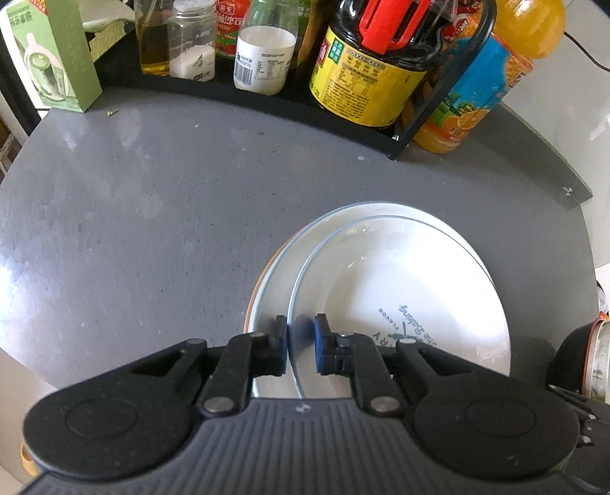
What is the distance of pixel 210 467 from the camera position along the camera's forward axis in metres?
0.039

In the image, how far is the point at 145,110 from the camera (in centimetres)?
23.0

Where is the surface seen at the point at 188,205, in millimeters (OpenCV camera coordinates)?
(-91, -38, 214)

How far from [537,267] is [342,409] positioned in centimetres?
43.0

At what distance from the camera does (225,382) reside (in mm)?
67

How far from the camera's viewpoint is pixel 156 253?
0.196 metres

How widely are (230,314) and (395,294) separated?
0.120m

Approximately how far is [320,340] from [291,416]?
0.172ft

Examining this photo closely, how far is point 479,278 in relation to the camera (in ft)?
0.614

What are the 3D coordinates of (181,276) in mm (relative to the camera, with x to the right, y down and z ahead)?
(-89, 18, 197)

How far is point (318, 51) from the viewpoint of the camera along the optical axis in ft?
0.795

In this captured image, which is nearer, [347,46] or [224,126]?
[347,46]

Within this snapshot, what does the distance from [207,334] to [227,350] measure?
116 mm

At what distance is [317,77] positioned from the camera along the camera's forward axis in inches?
9.72

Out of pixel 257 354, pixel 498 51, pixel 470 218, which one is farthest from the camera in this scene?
pixel 470 218

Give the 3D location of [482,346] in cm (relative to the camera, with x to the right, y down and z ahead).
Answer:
(13.6, 7.1, 17.1)

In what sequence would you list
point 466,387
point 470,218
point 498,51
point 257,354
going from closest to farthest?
point 466,387 → point 257,354 → point 498,51 → point 470,218

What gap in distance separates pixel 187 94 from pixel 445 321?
1.059 ft

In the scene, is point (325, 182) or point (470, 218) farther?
point (470, 218)

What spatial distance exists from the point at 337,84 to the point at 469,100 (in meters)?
0.142

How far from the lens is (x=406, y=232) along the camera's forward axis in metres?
0.190

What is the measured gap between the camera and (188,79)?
243mm
